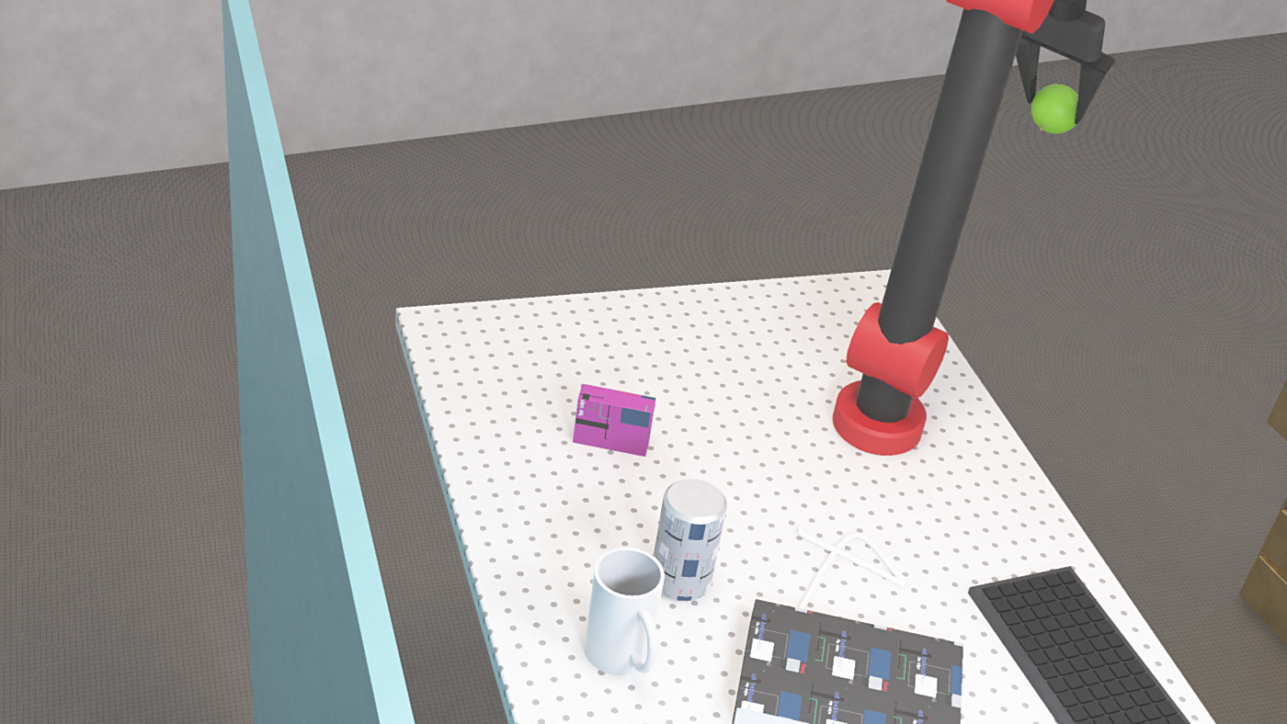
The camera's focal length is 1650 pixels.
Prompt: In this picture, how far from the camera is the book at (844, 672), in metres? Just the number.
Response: 1.64

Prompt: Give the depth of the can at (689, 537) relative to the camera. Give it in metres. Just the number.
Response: 1.67

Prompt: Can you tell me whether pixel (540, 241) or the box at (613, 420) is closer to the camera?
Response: box at (613, 420)

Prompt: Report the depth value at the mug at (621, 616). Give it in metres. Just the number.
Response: 1.60

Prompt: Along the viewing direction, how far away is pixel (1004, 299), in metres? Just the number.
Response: 3.90

